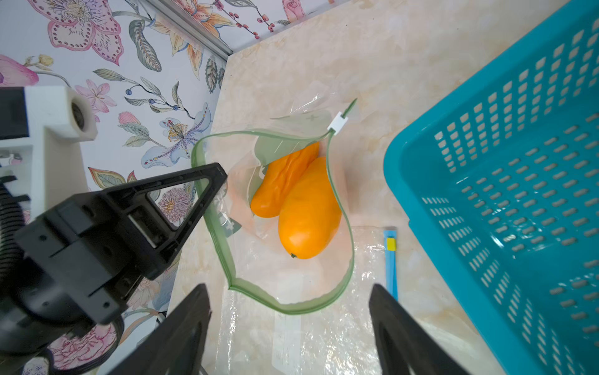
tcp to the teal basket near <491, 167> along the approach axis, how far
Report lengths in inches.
5.5 in.
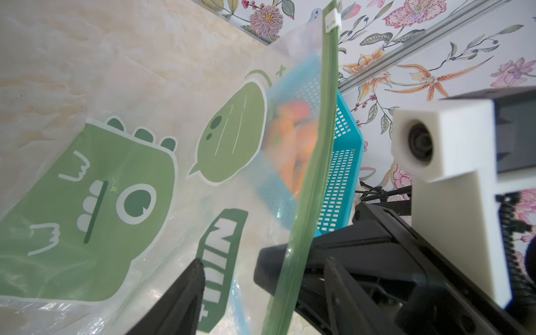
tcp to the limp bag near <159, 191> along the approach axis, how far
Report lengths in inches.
5.7 in.
